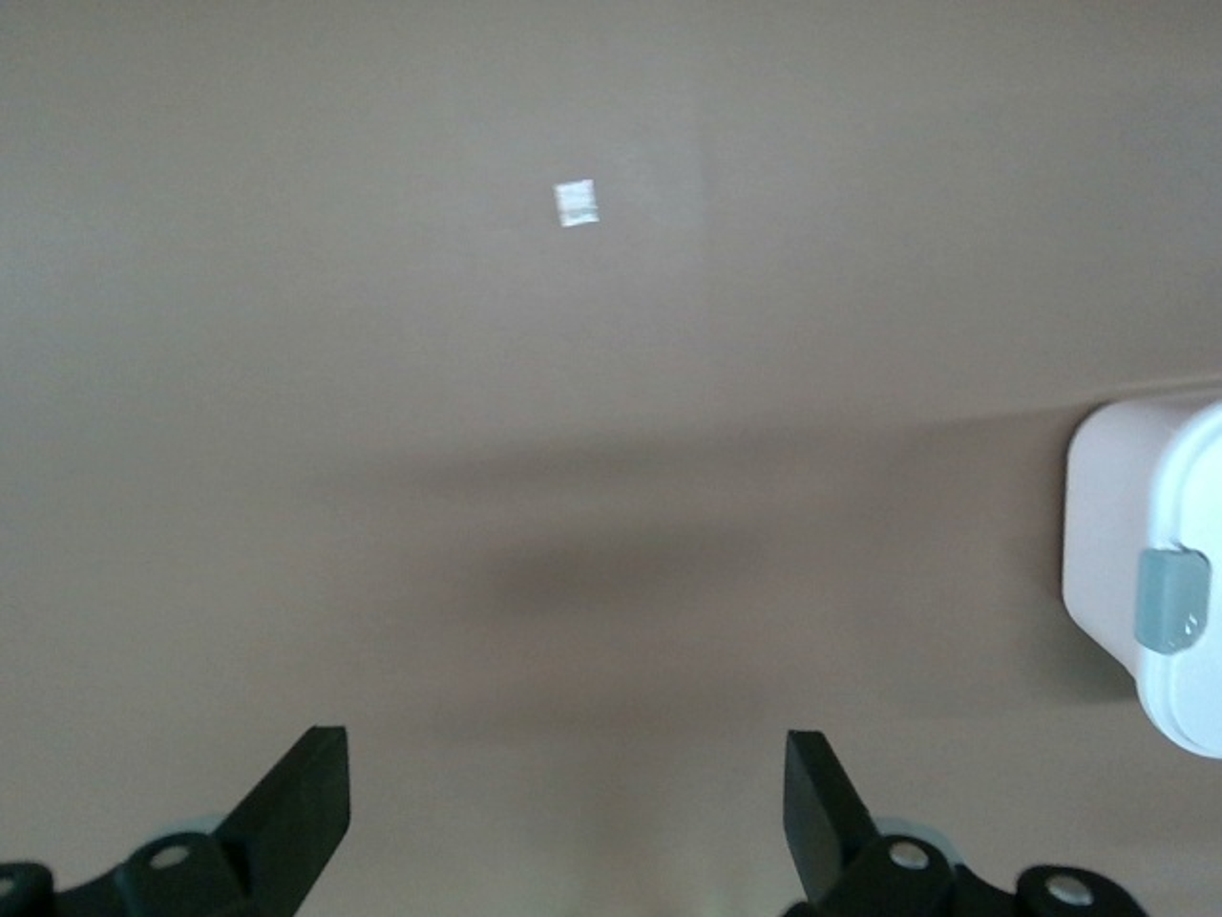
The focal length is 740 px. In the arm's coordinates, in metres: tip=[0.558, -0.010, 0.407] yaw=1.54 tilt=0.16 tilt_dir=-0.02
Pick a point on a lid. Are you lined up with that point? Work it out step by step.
Lid: at (1180, 564)
Going straight down, the gripper lands at: (601, 419)
Offset right in the picture ≈ 0.345 m
Offset up in the picture ≈ -0.068 m
Picture right, in the arm's axes = (cos(yaw), sin(yaw)) = (cos(1.54), sin(1.54)) = (0.031, 1.000)
Picture up, in the arm's axes = (-sin(yaw), cos(yaw)) = (-1.000, 0.031)
Move = offset right × picture right + offset up × picture up = 0.345 × (0.031, 1.000) + (-0.068) × (-1.000, 0.031) = (0.079, 0.343) m
Target = tip + move = (0.558, -0.010) + (0.079, 0.343) = (0.637, 0.333) m
Length of the move = √(0.079² + 0.343²) = 0.352 m
Lined up (within 0.02 m)? 0.352 ≥ 0.02, so no
